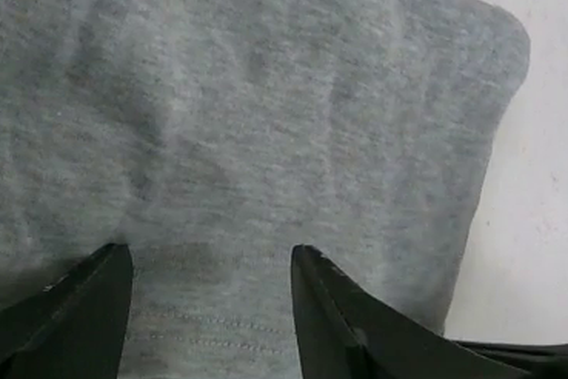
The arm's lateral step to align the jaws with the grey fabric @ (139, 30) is 0.6 inches left.
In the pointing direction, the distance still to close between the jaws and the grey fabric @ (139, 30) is 1.2 inches.
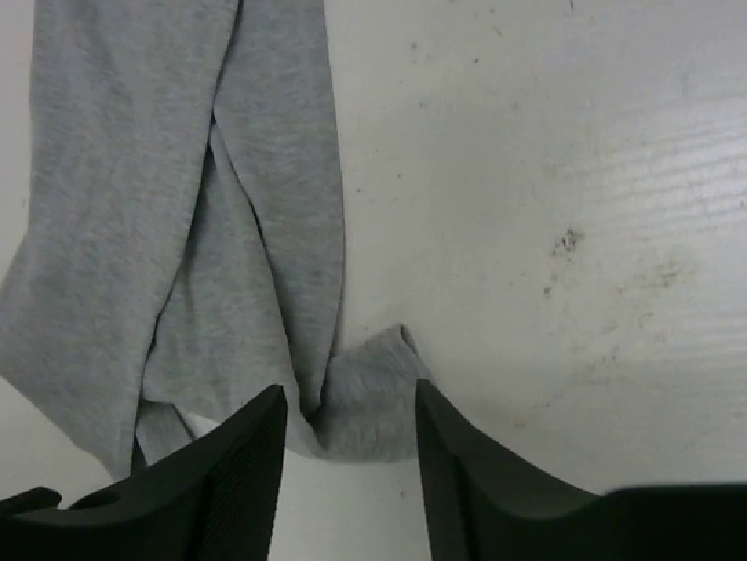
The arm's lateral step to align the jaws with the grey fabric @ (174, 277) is 3.6 inches left.
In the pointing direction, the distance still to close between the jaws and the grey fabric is 4.3 inches.
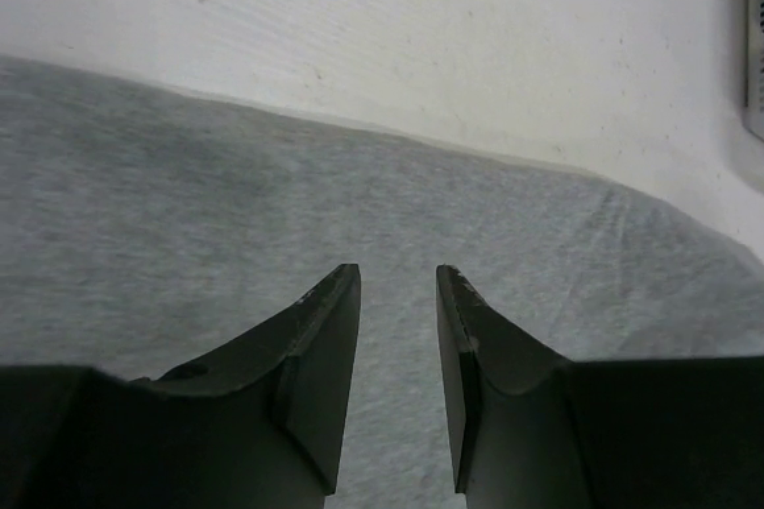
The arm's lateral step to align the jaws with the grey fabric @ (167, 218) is 3.3 inches left.
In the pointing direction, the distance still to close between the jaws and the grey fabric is 1.4 inches.
